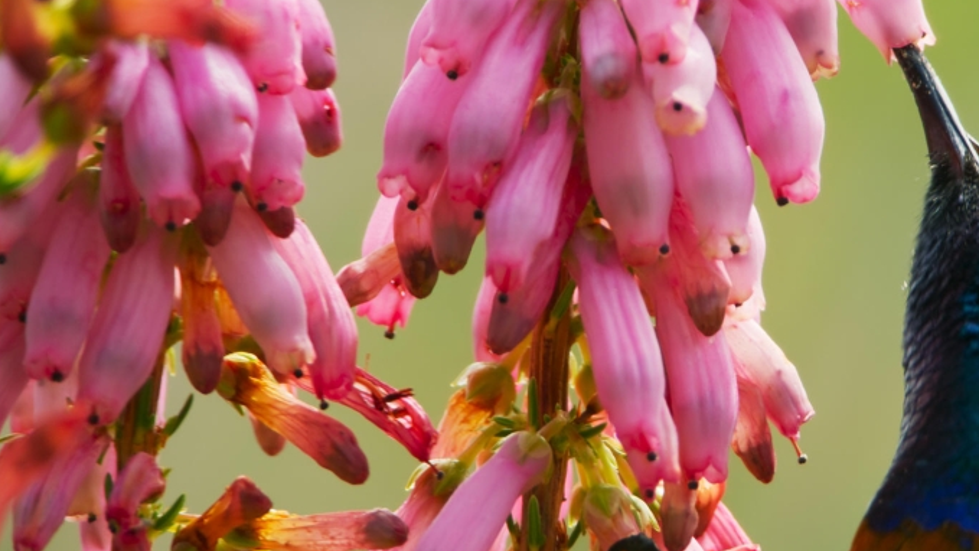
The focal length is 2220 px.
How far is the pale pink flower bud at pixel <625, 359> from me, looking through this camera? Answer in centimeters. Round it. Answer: Looks like 20 centimeters.
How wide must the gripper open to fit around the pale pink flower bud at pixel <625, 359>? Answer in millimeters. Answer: roughly 6 millimeters
